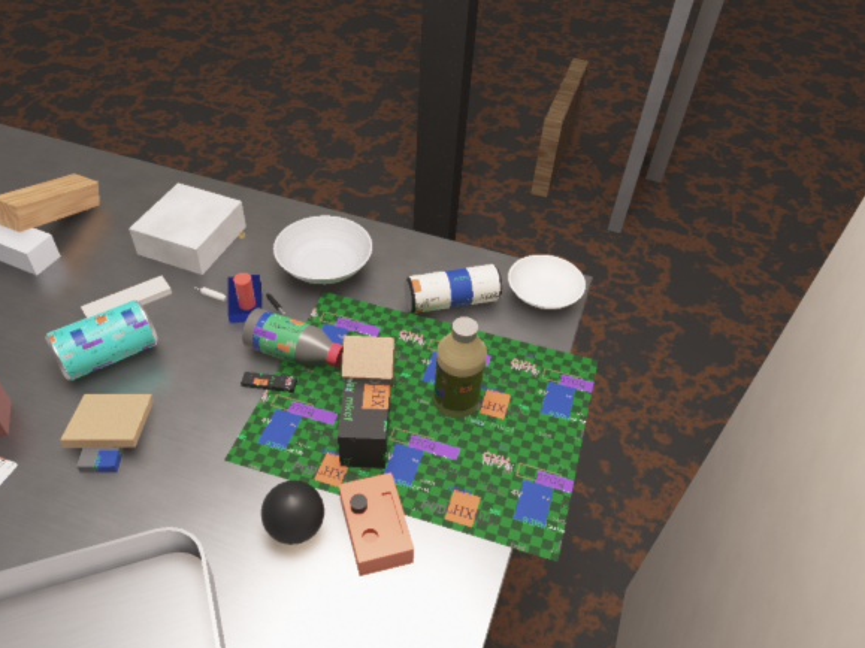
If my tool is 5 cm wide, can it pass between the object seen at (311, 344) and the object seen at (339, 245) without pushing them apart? Yes.
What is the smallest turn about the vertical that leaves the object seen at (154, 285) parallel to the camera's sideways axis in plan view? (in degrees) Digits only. 36
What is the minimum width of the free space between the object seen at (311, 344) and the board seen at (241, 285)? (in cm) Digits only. 2
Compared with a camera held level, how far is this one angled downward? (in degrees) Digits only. 46
